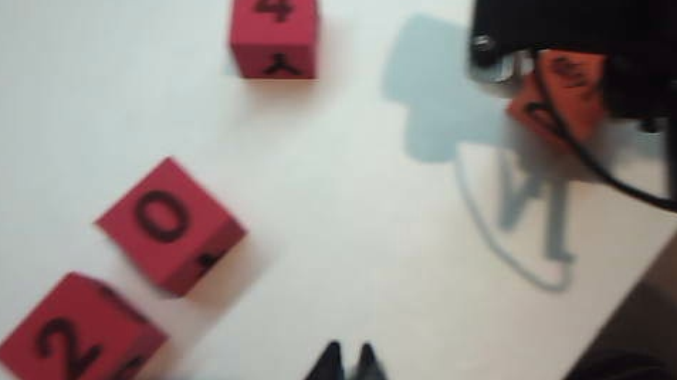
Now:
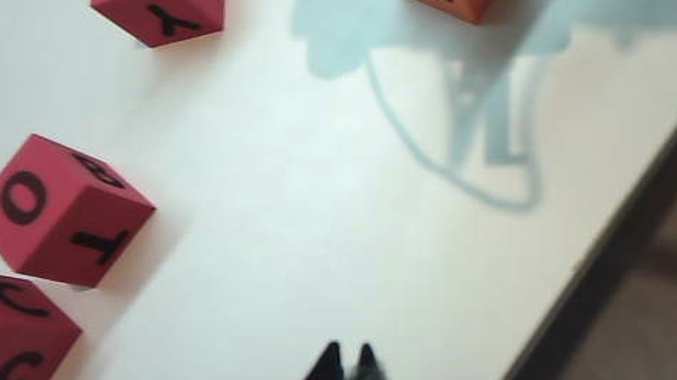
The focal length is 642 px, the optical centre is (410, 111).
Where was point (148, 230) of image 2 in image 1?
[239, 251]
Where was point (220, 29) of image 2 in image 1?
[313, 77]
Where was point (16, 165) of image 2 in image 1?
[152, 183]
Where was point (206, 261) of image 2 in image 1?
[298, 289]
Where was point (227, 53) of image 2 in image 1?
[320, 103]
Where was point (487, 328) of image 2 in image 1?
[536, 375]
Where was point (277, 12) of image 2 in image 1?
[369, 77]
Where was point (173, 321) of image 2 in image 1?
[265, 338]
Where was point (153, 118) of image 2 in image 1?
[244, 147]
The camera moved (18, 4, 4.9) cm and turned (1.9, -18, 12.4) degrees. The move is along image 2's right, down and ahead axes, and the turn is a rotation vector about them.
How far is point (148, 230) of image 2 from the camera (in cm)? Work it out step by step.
Same point in image 1: (239, 251)
Lens distortion: small
Corrected for the turn = (239, 251) rotated by (-1.9, 18, -12.4) degrees = (478, 281)
Disparity in x = 478 - 148 = 330 px
Pixels from centre = 478 - 410 = 68 px
Depth = (focal length * move right - pixels from centre * move ahead) / disparity = (642 * 18 - 68 * 4.9) / 330 = (11556 - 333.2) / 330 = 11222.8 / 330 = 34.0 cm
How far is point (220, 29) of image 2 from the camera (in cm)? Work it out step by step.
Same point in image 1: (313, 77)
Lens distortion: small
Corrected for the turn = (313, 77) rotated by (-1.9, 18, -12.4) degrees = (512, 98)
Disparity in x = 512 - 220 = 292 px
Pixels from centre = 512 - 410 = 102 px
Depth = (focal length * move right - pixels from centre * move ahead) / disparity = (642 * 18 - 102 * 4.9) / 292 = (11556 - 499.8) / 292 = 11056.2 / 292 = 37.9 cm
